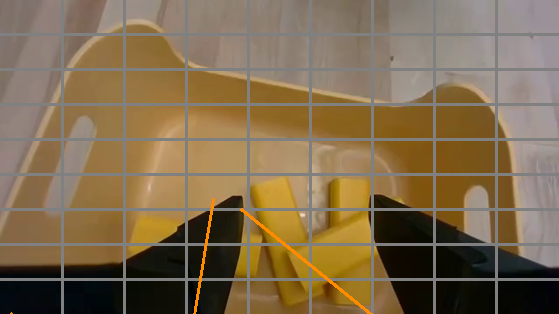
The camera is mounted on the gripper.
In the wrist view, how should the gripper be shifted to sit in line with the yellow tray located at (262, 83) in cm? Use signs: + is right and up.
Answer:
[-2.1, 3.9]
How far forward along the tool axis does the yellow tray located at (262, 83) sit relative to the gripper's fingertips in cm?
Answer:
6.7
